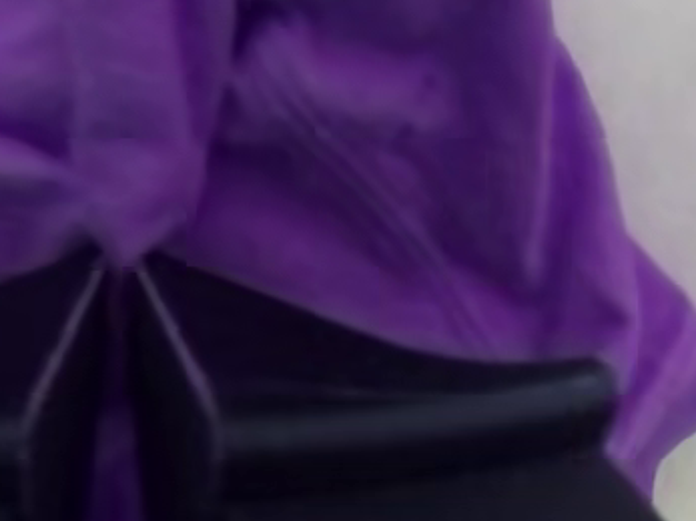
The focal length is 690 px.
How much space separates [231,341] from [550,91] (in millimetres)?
64

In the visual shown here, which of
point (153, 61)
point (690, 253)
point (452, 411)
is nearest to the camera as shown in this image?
point (452, 411)

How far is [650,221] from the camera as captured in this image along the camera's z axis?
4.61 inches

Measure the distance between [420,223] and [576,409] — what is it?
0.207ft

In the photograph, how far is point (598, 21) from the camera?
105 mm

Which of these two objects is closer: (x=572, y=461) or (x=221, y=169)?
(x=572, y=461)

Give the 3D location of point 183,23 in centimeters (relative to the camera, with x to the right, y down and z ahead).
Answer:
(-2.3, -3.4, 9.2)

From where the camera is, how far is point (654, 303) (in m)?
0.119

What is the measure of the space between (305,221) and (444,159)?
0.079ft

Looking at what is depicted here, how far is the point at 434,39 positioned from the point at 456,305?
0.142ft

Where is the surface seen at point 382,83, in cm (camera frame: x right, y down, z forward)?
(0.5, -2.5, 9.9)

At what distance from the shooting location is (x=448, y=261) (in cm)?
11.3

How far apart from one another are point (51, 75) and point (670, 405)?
0.128 meters

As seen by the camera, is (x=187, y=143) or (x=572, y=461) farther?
(x=187, y=143)

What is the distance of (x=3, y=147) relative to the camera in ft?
0.322

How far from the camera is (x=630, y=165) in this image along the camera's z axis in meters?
0.114

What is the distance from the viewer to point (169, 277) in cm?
8.5

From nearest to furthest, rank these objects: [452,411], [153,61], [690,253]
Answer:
1. [452,411]
2. [153,61]
3. [690,253]

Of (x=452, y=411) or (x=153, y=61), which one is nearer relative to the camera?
(x=452, y=411)

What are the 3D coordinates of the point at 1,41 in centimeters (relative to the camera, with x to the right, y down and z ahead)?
(-5.4, -3.4, 9.4)

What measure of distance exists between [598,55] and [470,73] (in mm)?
27

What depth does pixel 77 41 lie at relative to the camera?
0.297 feet

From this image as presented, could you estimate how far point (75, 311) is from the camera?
7.0 cm
